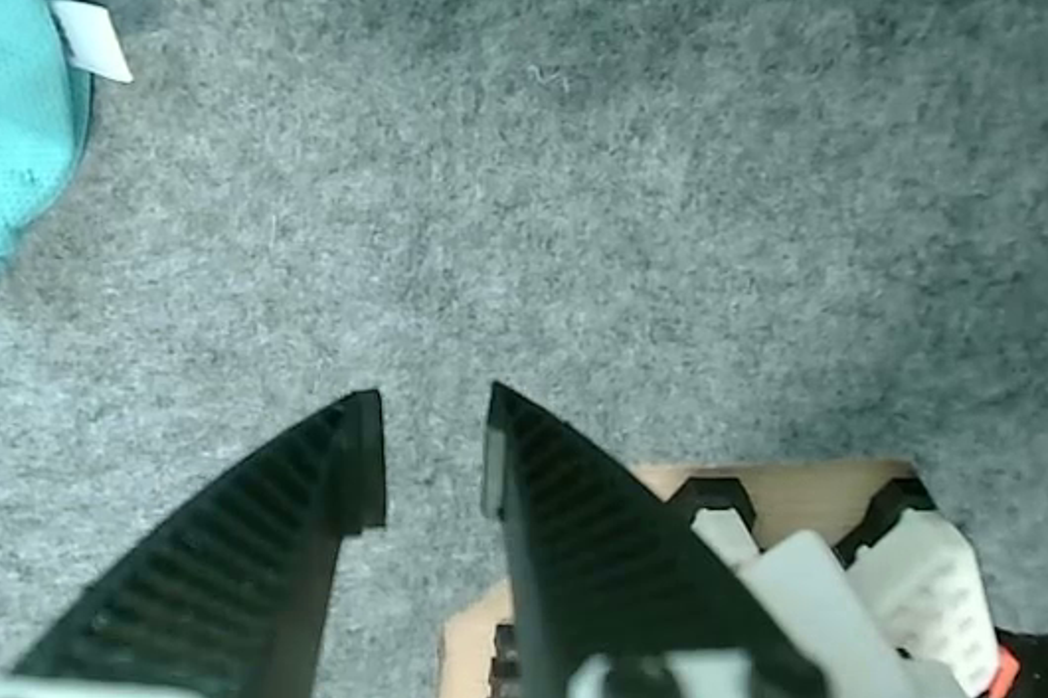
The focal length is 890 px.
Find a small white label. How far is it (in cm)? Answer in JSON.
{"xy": [91, 38], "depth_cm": 15.4}
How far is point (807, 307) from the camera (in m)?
0.20
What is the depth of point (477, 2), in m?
0.17
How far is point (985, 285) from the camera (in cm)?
20.4
